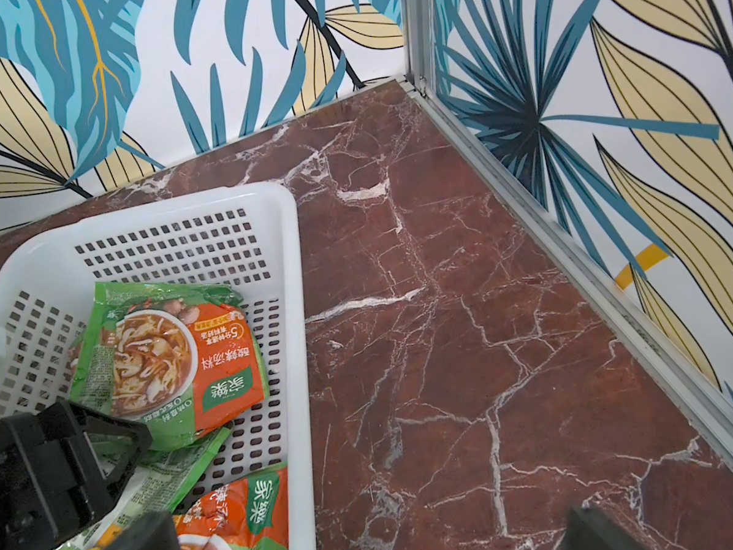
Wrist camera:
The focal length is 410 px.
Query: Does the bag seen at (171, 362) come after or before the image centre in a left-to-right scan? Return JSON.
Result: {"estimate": "before"}
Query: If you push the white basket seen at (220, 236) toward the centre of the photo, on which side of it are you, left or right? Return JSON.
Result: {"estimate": "left"}
